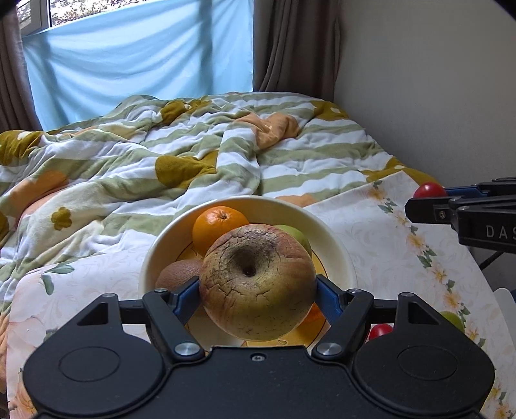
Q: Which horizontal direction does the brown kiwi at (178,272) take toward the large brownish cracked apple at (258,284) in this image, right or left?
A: Right.
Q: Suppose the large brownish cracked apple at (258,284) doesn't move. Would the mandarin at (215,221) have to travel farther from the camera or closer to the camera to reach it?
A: Closer.
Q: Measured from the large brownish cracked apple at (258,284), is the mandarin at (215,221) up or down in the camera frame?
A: Up.
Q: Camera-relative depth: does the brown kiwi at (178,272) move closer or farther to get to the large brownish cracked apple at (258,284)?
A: Closer.
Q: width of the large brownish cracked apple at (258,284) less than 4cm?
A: No.
